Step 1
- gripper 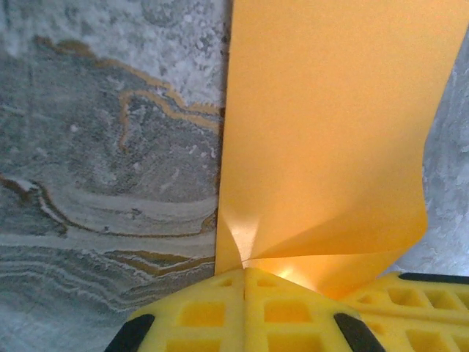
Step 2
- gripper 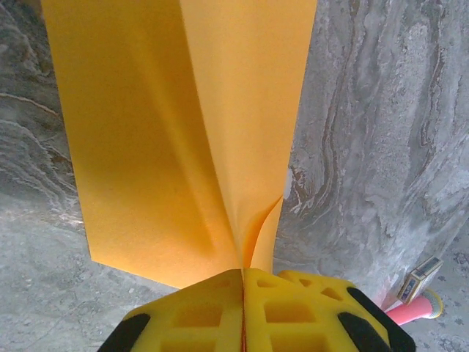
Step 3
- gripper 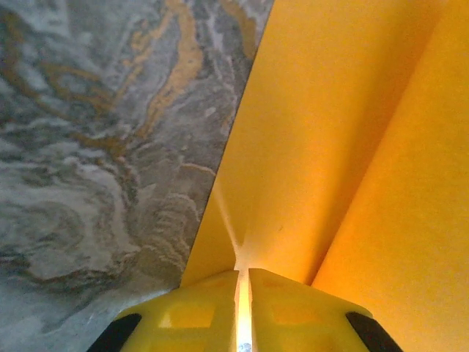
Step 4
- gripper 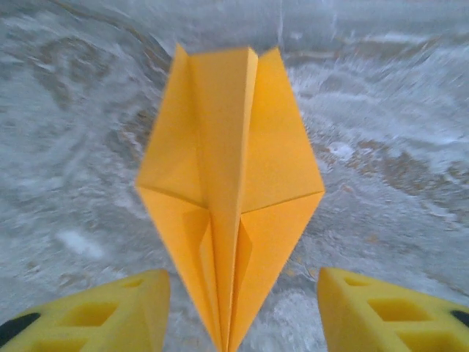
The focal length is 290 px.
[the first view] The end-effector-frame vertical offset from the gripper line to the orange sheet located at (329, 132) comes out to 5 cm up.
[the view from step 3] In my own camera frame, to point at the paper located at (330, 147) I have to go up.
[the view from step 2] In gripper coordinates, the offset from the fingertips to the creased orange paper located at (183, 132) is 2 cm to the left, 4 cm up and 2 cm forward.
